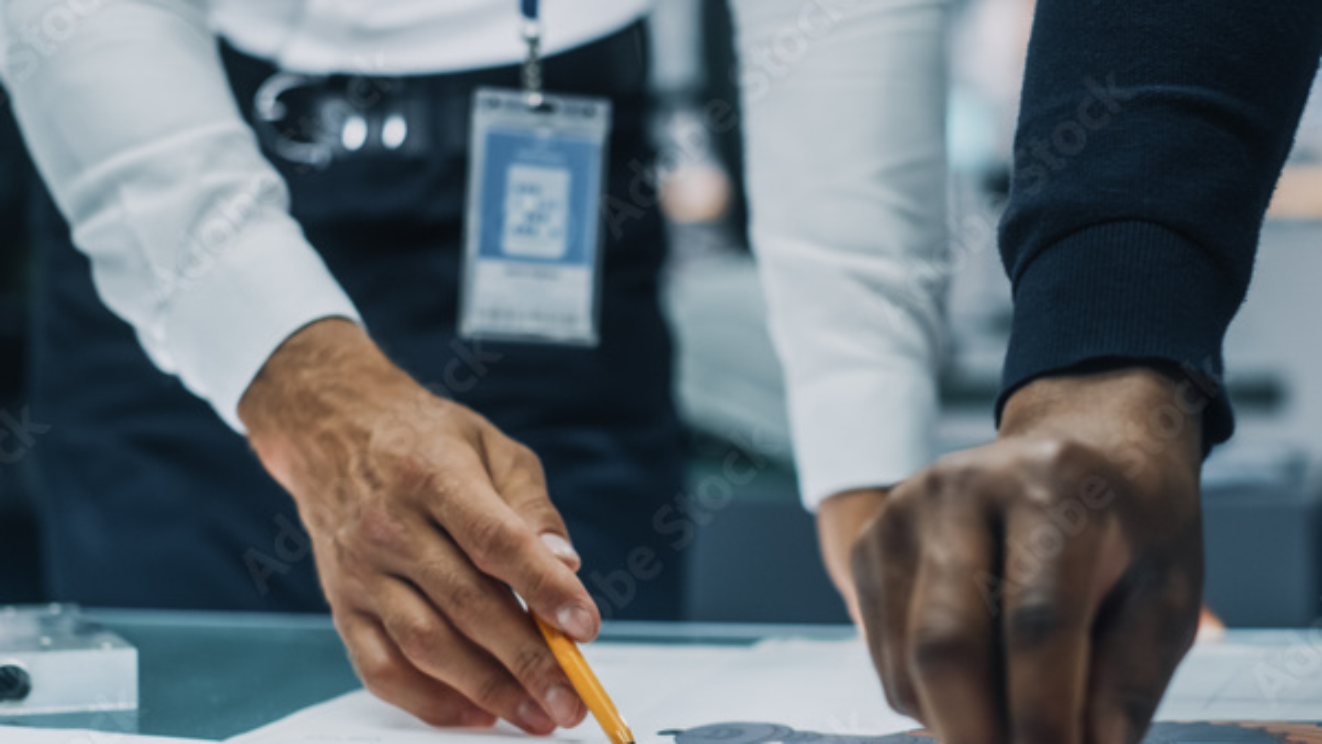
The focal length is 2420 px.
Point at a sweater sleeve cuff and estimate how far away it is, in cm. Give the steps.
Location: (1125, 313)
Edges: (1015, 298), (1226, 326)
Span in pixels = √((1226 − 1015)² + (326 − 298)²) = 213 px
True span ≈ 8.0 cm
Distance from the camera = focal length × true span / span in pixels = 2420 × 8.0 / 213 = 90.9 cm
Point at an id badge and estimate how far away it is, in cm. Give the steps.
Location: (533, 219)
Edges: (529, 340), (551, 95)
Span in pixels = √((551 − 529)² + (340 − 95)²) = 246 px
True span ≈ 13.9 cm
Distance from the camera = focal length × true span / span in pixels = 2420 × 13.9 / 246 = 136.7 cm
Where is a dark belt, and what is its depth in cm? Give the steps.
Location: (414, 102)
Edges: (247, 119), (643, 75)
Span in pixels = √((643 − 247)² + (119 − 75)²) = 398 px
True span ≈ 22.4 cm
Distance from the camera = focal length × true span / span in pixels = 2420 × 22.4 / 398 = 136.2 cm
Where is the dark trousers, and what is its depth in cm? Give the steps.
Location: (403, 287)
Edges: (42, 485), (658, 274)
Span in pixels = √((658 − 42)² + (485 − 274)²) = 651 px
True span ≈ 37.6 cm
Distance from the camera = focal length × true span / span in pixels = 2420 × 37.6 / 651 = 139.8 cm
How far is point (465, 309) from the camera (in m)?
1.371
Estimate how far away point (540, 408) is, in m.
1.401
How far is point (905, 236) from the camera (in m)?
1.299
